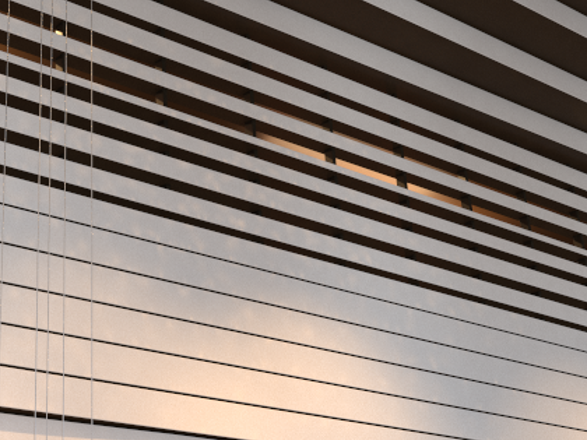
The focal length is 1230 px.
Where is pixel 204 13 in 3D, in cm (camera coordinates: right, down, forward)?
(-48, -112, 670)

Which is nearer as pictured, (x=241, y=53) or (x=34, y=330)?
(x=34, y=330)

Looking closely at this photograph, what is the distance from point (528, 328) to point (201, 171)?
2.60m

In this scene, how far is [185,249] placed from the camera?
5948 mm

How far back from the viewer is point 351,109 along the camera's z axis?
728 cm

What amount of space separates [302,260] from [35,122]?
5.40 ft

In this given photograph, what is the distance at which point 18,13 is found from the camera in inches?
234

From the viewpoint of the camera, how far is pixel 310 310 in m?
6.40

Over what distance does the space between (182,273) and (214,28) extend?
154 centimetres

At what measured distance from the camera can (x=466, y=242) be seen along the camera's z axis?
760cm

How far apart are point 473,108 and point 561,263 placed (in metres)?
1.21

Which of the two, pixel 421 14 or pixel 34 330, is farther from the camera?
pixel 421 14

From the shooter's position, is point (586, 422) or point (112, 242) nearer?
point (112, 242)

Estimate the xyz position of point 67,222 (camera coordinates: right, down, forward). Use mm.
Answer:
(-1011, 13, 5517)

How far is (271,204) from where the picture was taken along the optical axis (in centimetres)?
646

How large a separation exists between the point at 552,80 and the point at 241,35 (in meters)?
2.31

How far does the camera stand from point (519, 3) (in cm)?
747

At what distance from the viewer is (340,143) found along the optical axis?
23.3 feet

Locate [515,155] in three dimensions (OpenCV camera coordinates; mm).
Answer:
(1488, -430, 8302)

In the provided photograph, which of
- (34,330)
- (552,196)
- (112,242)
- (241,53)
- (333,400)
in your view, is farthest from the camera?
(552,196)

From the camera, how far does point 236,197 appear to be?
248 inches

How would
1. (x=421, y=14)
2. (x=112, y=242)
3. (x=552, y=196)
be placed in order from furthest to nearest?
(x=552, y=196)
(x=421, y=14)
(x=112, y=242)

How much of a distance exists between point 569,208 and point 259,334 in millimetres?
3342
